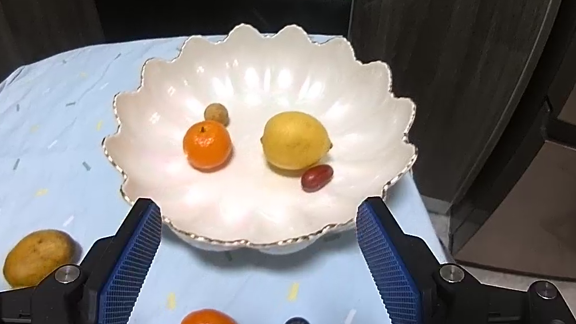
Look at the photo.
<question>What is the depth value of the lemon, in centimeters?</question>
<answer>30.2</answer>
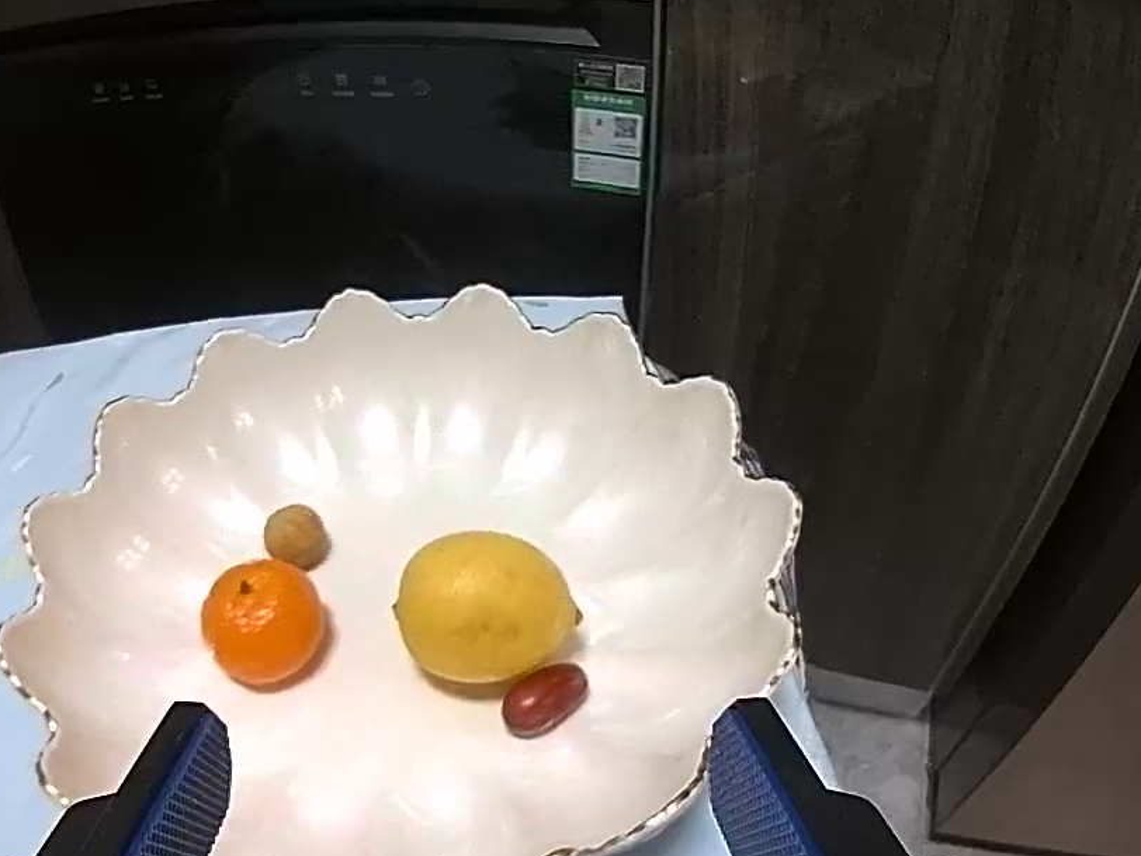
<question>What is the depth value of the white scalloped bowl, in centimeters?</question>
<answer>28.4</answer>
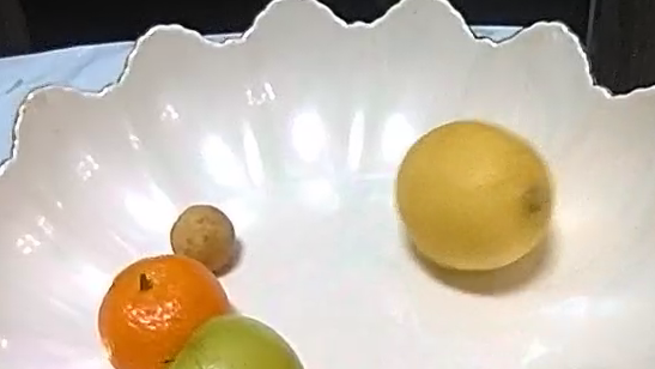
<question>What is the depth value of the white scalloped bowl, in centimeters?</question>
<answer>31.9</answer>
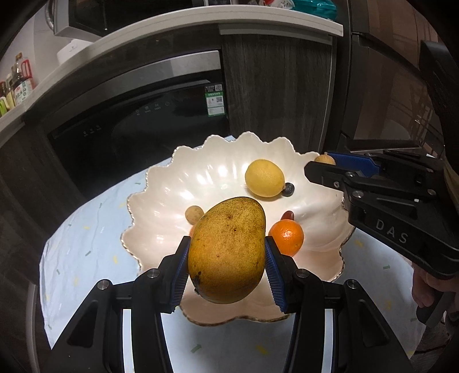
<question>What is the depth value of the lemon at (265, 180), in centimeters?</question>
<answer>24.0</answer>
